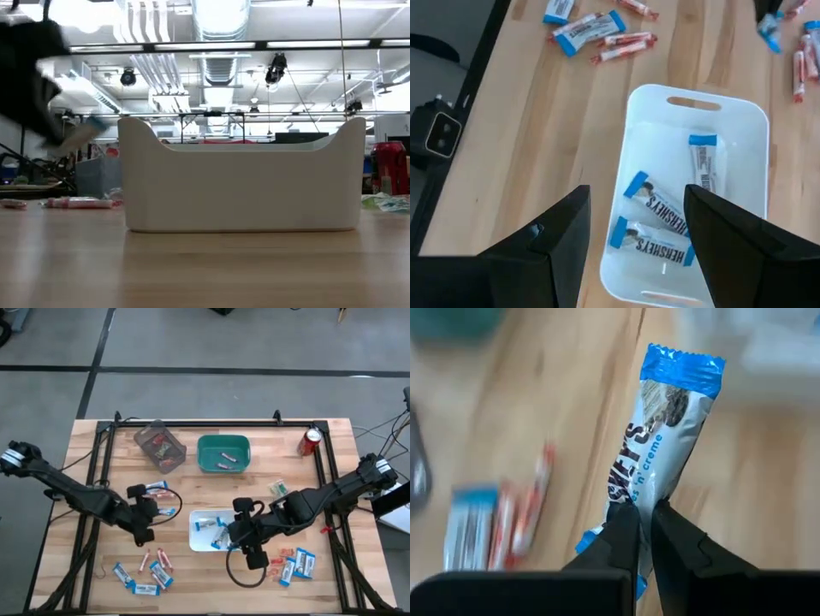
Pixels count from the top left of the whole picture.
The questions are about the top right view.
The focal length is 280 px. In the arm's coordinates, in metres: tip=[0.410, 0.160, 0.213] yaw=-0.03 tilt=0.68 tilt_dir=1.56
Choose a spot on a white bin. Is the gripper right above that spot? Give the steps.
White bin: at (739, 163)
Spot straight below the gripper: (631, 226)
Gap right in the picture ≈ 0.121 m
Gap up in the picture ≈ 0.068 m
Picture right, in the arm's axes = (cos(yaw), sin(yaw)) = (cos(-0.03), sin(-0.03)) = (1.000, -0.030)
Picture up, in the arm's axes = (-sin(yaw), cos(yaw)) = (0.030, 1.000)
Move = gap right × picture right + gap up × picture up = 0.121 × (1.000, -0.030) + 0.068 × (0.030, 1.000) = (0.123, 0.064) m
Target = tip + move = (0.410, 0.160) + (0.123, 0.064) = (0.533, 0.224) m
Distance to move = √(0.123² + 0.064²) = 0.139 m
Lined up (within 0.02 m)? 0.139 ≥ 0.02, so no
